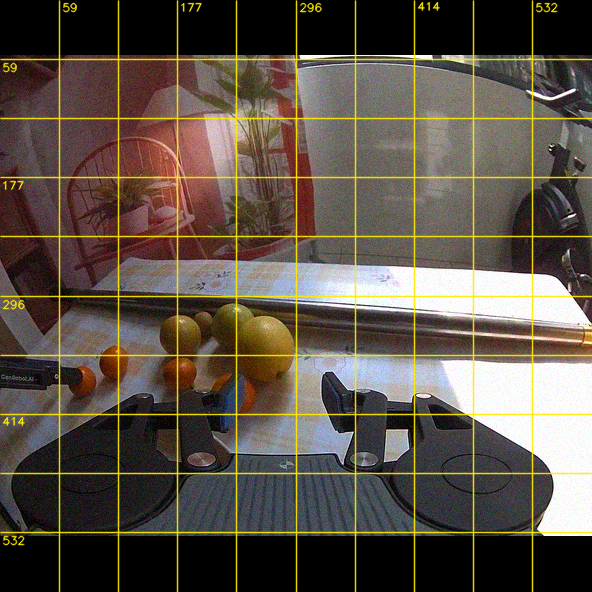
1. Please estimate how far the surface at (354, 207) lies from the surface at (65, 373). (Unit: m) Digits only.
1.289
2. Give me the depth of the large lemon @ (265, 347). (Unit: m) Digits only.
0.229
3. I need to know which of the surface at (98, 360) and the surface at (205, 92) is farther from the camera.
surface at (205, 92)
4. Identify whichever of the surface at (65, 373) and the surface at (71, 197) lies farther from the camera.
surface at (71, 197)
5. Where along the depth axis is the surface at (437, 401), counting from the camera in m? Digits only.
0.081
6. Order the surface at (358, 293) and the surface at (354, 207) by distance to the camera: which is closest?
surface at (358, 293)
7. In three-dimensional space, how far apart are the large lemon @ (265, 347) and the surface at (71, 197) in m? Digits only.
0.861
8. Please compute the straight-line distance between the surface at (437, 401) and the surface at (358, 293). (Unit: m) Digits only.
0.274
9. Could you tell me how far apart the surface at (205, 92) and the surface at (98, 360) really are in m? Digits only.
0.857
